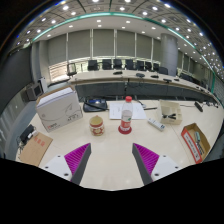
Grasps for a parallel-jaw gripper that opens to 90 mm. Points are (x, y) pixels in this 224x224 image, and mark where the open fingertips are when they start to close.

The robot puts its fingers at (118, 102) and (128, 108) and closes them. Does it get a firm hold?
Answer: No

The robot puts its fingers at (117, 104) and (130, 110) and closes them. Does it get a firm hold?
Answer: No

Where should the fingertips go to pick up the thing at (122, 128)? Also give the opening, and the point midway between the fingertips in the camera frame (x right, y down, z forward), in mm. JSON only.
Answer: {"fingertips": [[121, 103], [134, 103]], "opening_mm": 64, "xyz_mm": [79, -40, 433]}

